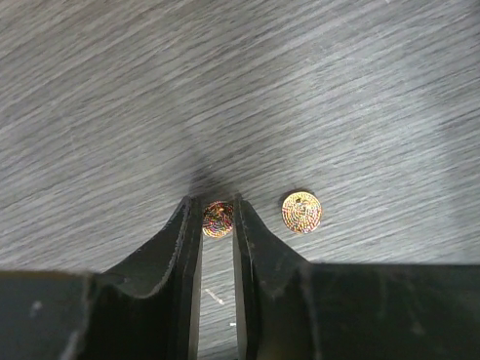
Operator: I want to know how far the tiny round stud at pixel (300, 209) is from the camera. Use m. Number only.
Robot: 0.144
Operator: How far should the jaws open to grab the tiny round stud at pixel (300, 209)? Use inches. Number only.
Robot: 0.6
